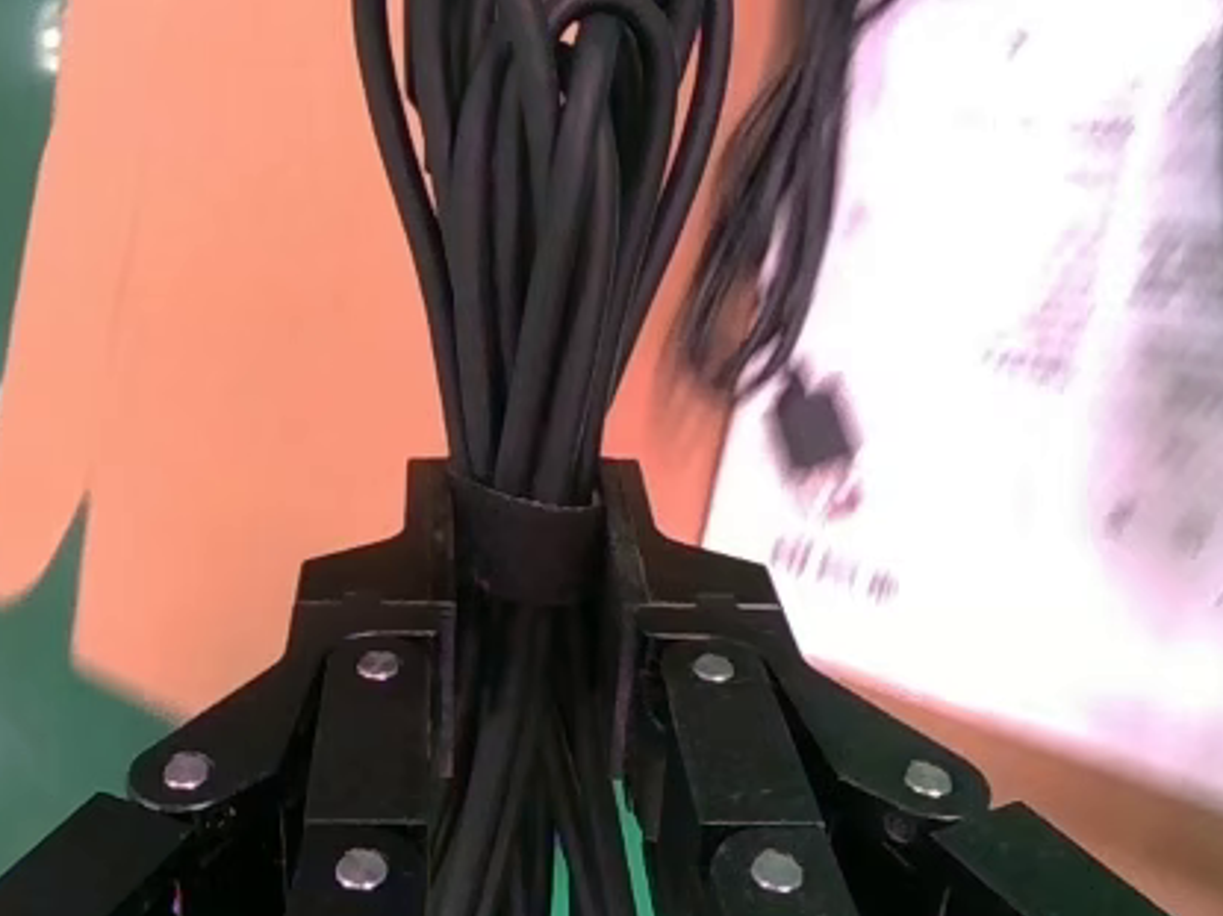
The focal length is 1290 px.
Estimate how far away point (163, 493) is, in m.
0.411
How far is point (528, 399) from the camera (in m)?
0.146
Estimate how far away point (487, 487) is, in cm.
15.1
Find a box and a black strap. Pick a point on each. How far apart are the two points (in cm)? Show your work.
Box: pixel (219, 407), depth ≈ 39.3 cm
Black strap: pixel (531, 546), depth ≈ 15.0 cm
Gap across the image ≈ 8.6 cm
Depth gap = 39.3 − 15.0 = 24.3 cm
Total distance = √(gap across the image² + depth gap²) = √(8.6² + 24.3²) = 25.8 cm
